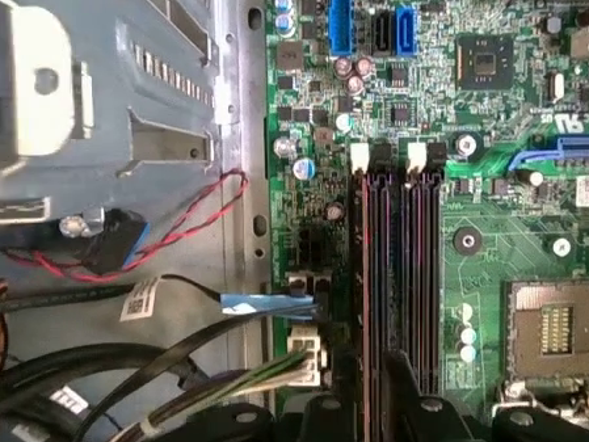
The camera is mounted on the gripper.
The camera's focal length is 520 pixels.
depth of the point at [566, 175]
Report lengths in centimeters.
20.5
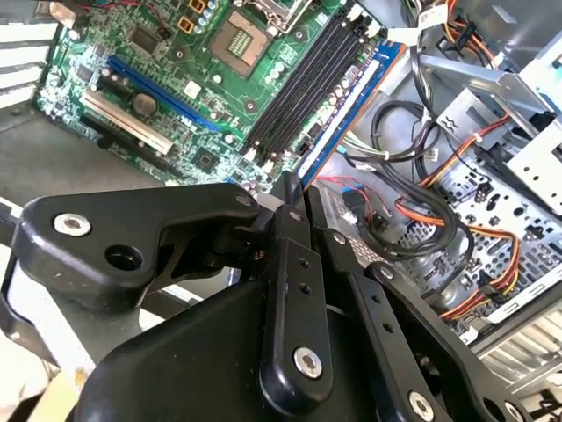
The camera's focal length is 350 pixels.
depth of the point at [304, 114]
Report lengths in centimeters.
33.1
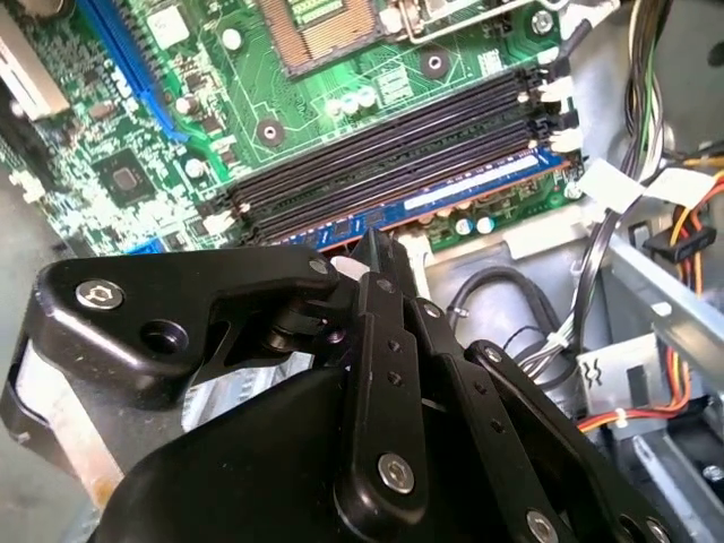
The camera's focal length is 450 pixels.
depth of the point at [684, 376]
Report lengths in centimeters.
22.3
